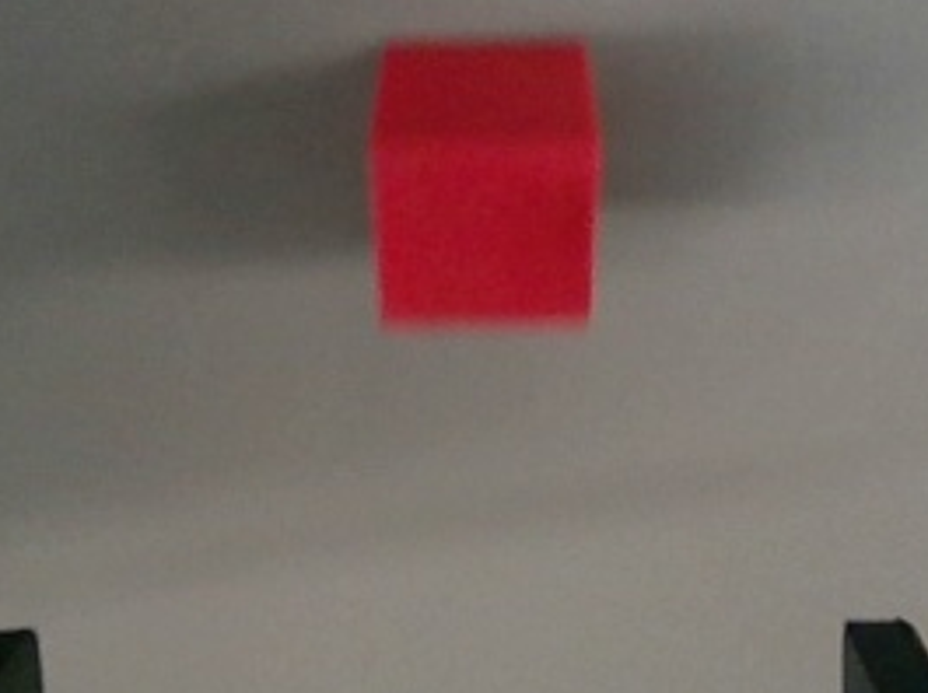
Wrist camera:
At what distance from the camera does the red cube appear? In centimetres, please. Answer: Roughly 21.4 centimeters.
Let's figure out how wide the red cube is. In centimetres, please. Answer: Roughly 3.5 centimeters.
